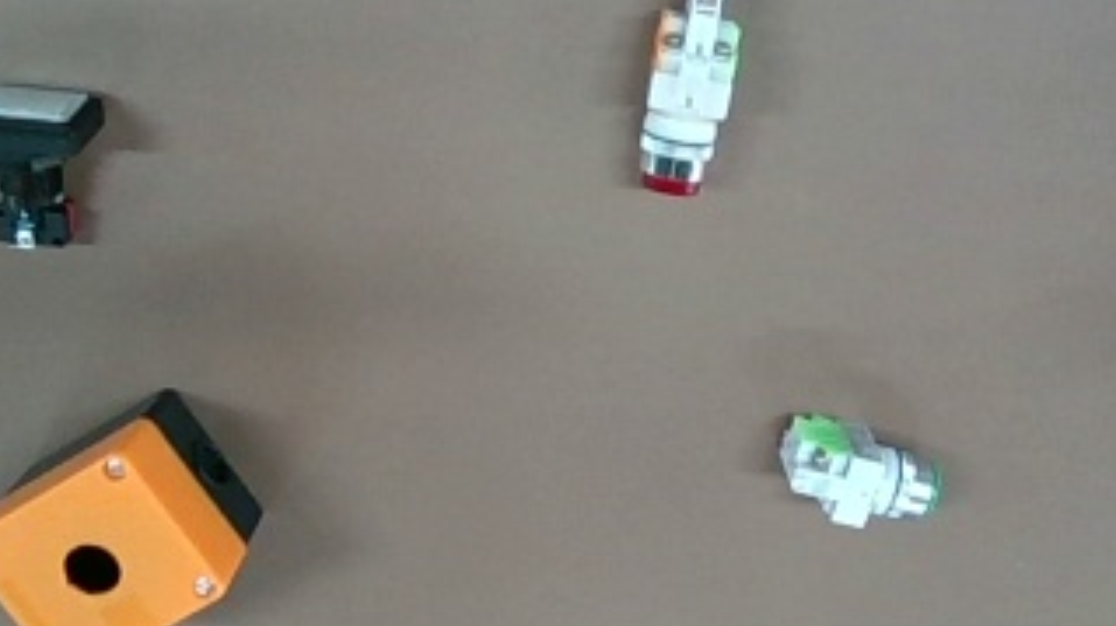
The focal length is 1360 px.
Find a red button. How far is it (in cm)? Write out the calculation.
Pixel: (687, 85)
Endpoints: (650, 80), (733, 91)
Apparent span = sqrt((733 - 650)**2 + (91 - 80)**2) = 84 px
Actual span ~ 3.1 cm
Distance from the camera = focal length * actual span / apparent span = 1360 * 3.1 / 84 = 50.2 cm
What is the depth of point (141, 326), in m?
0.558
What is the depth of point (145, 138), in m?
0.538
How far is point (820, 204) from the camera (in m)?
0.553
